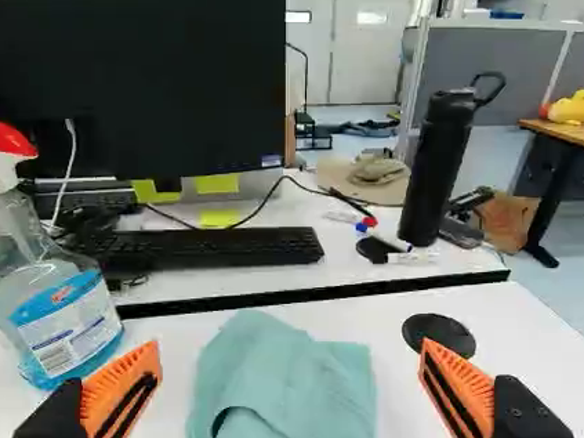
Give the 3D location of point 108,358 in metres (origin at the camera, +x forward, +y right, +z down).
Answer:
(0.374, -0.223, 0.168)

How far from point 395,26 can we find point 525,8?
235.5 centimetres

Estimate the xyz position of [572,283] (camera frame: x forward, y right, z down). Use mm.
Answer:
(1781, 1543, 358)

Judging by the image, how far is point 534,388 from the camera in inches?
13.38

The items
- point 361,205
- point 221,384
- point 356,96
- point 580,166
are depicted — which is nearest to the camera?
point 221,384

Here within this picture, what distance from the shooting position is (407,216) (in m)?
0.609

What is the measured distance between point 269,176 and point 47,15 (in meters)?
0.453

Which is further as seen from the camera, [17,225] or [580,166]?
[580,166]

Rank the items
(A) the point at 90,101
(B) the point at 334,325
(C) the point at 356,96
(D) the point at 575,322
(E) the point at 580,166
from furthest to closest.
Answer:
(C) the point at 356,96
(E) the point at 580,166
(D) the point at 575,322
(A) the point at 90,101
(B) the point at 334,325

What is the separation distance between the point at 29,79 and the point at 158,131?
0.163 metres

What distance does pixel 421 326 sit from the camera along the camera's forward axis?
0.427 m

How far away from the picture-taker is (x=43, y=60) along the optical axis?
17.57 inches

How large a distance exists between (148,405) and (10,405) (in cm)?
14.9

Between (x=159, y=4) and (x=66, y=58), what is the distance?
13.7 centimetres

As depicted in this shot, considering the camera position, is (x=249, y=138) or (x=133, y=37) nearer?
(x=133, y=37)

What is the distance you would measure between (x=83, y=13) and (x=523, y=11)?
7.318 m

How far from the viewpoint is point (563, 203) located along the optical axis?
2491 mm

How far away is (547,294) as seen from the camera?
170.3 cm

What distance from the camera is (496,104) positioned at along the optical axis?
2067 mm

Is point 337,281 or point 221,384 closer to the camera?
point 221,384

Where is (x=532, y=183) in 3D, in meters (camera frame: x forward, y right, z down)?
(2.226, 1.568, -0.224)

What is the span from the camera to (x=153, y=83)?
49.0cm

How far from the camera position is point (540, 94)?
6.694ft
